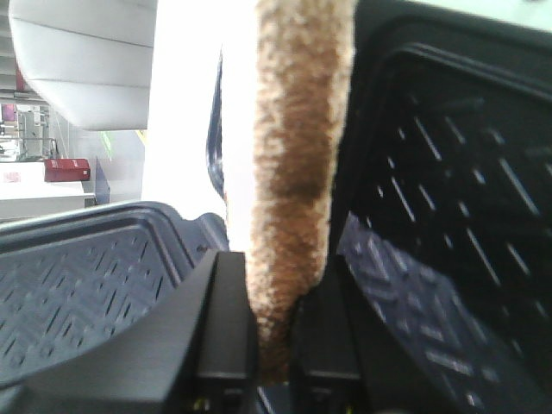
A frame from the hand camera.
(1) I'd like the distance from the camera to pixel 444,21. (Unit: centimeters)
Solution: 13.2 cm
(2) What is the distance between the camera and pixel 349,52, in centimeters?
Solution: 6.7 cm
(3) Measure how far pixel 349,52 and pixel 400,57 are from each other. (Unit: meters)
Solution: 0.093 m
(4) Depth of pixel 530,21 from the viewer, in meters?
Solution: 0.110 m
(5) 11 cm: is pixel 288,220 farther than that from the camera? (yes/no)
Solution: no
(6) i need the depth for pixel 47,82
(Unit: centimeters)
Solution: 116.5 cm
